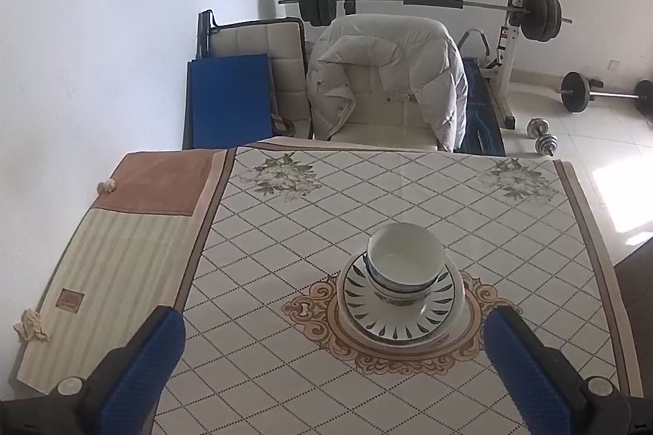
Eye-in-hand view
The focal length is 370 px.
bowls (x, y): (403, 267)
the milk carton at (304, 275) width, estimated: not in frame
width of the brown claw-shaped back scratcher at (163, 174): can't see any brown claw-shaped back scratcher
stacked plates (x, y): (402, 315)
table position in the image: (270, 393)
